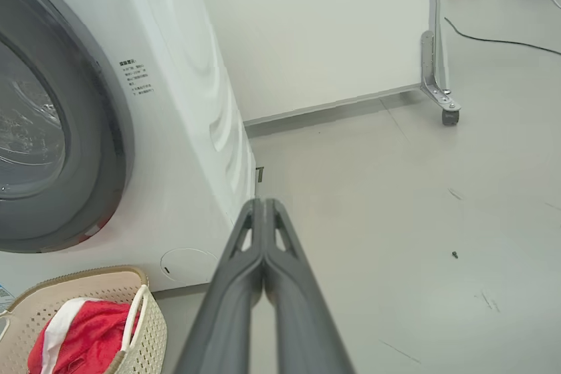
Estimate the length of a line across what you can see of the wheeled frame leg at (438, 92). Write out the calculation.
Real span ≈ 23.7 cm
Edge pixels: (421, 44), (450, 125)
Span in pixels = sqrt((450 - 421)^2 + (125 - 44)^2) = 86 px
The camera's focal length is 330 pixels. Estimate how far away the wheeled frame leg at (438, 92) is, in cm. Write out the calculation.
Depth = focal length * real span / span in pixels = 330 * 23.7 / 86 = 90.9 cm
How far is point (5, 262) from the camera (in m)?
0.61
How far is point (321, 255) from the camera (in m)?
0.65
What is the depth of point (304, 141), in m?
1.04
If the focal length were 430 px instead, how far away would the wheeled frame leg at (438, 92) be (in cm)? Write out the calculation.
Depth = focal length * real span / span in pixels = 430 * 23.7 / 86 = 118.5 cm
